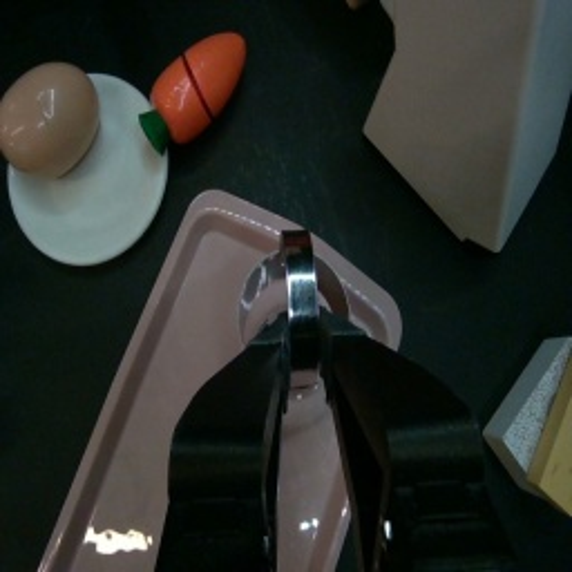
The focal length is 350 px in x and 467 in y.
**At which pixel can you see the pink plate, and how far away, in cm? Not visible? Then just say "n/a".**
(148, 439), 23.4 cm

